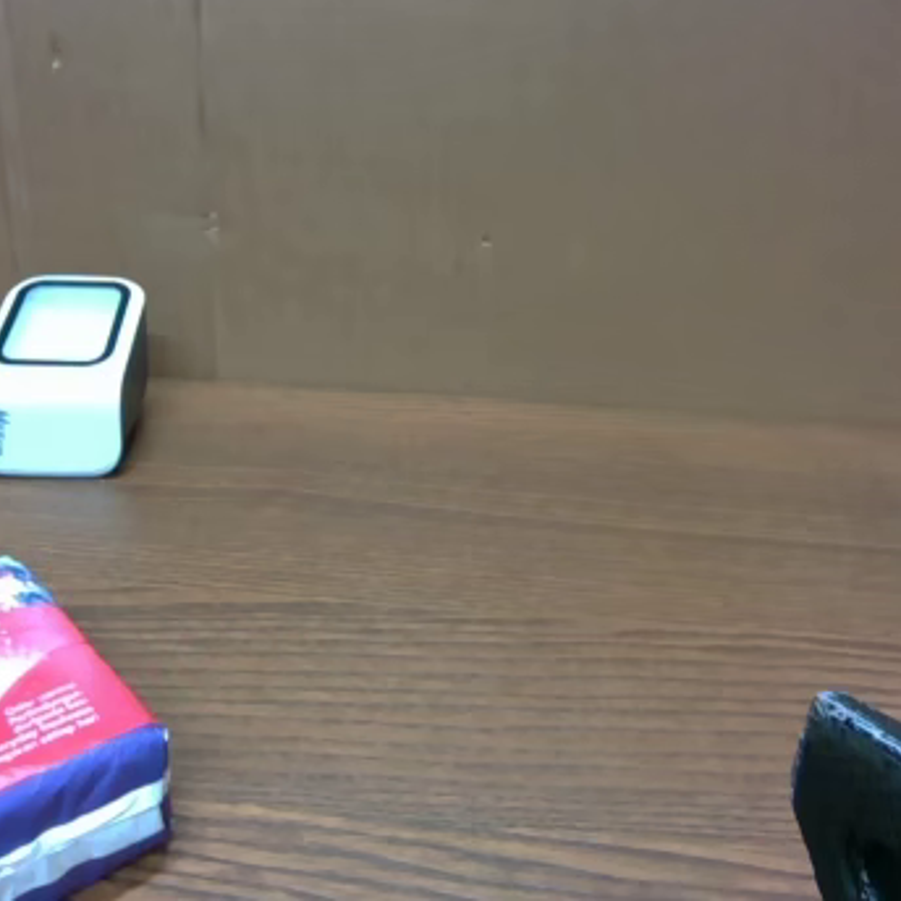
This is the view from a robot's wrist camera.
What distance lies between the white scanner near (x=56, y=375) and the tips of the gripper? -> Distance is 444 mm.
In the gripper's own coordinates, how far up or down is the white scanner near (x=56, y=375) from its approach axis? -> You'd move 107 mm down.
